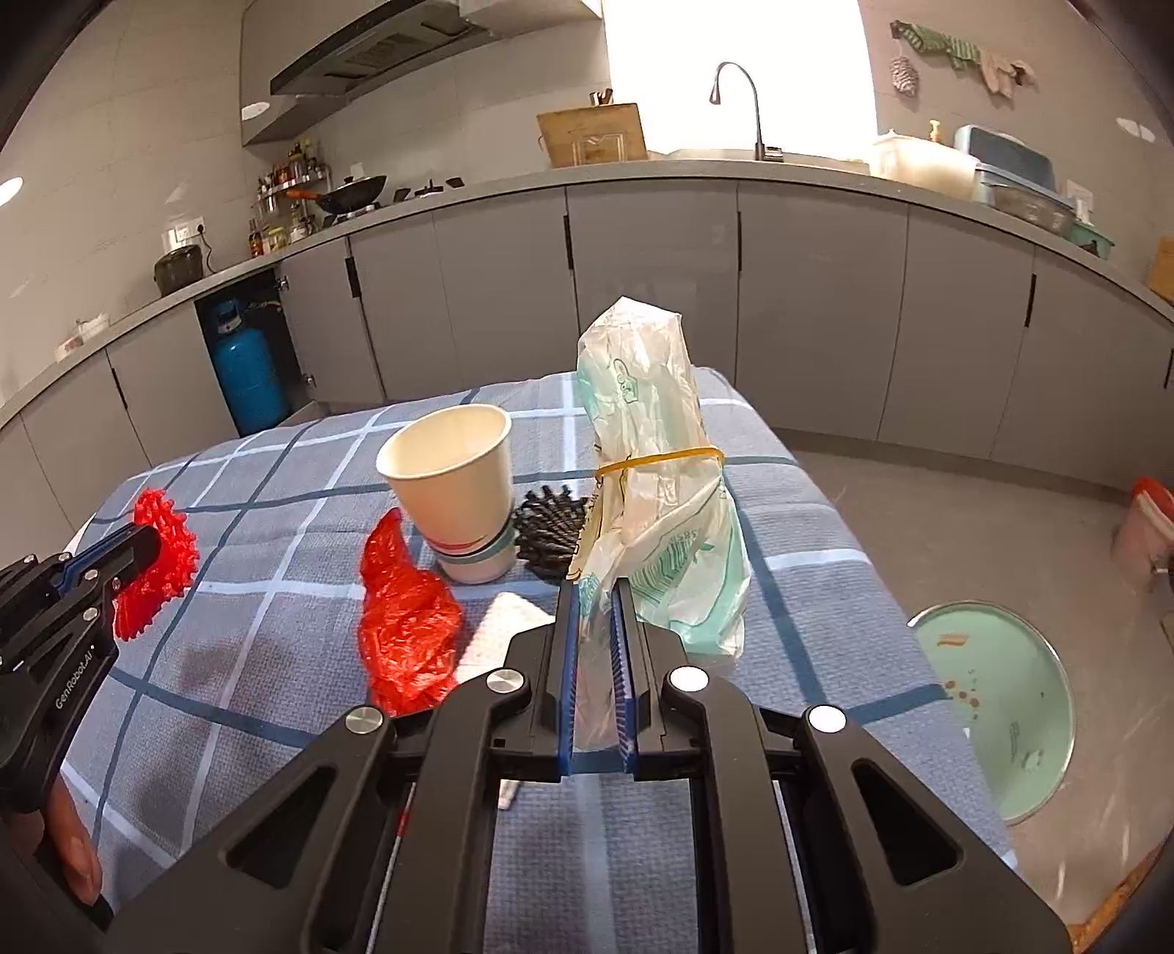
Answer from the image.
Prompt: Say how far the paper cup located at (x=450, y=475) is from the red plastic bag located at (x=409, y=624). Answer in centimetres. Number only.
Response: 7.1

Prompt: please estimate depth for the paper cup located at (x=450, y=475)
Answer in centimetres. Number only.
Response: 20.4

Prompt: Give the depth of the red plastic bag located at (x=409, y=624) relative to the camera. Answer in centimetres. Number only.
Response: 18.6

